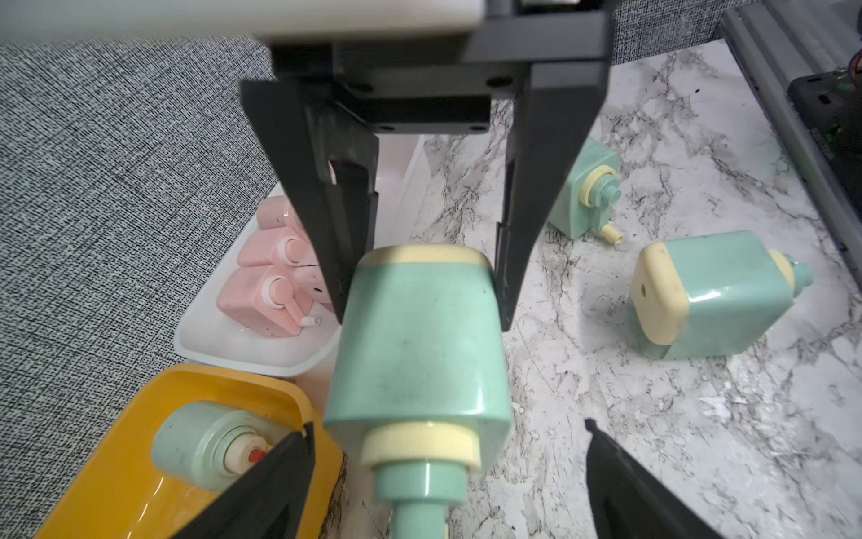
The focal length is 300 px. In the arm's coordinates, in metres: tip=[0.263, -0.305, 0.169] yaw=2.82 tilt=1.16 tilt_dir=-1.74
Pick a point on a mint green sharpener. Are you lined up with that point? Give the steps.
Mint green sharpener: pixel (591, 193)
Going straight down, the gripper lands at: (441, 444)
Error right in the picture ≈ 0.107 m
Error up in the picture ≈ 0.199 m
Picture right, in the arm's axes = (cos(yaw), sin(yaw)) = (cos(2.82), sin(2.82)) = (-0.949, 0.316)
Picture up, in the arm's axes = (-sin(yaw), cos(yaw)) = (-0.316, -0.949)
Move = error right × picture right + error up × picture up = 0.107 × (-0.949, 0.316) + 0.199 × (-0.316, -0.949) = (-0.164, -0.155) m
New position = tip + move = (0.263, -0.305) + (-0.164, -0.155) = (0.099, -0.460) m
Length of the move = √((-0.164)² + (-0.155)²) = 0.226 m
Lined up (within 0.02 m)? 0.226 ≥ 0.02, so no
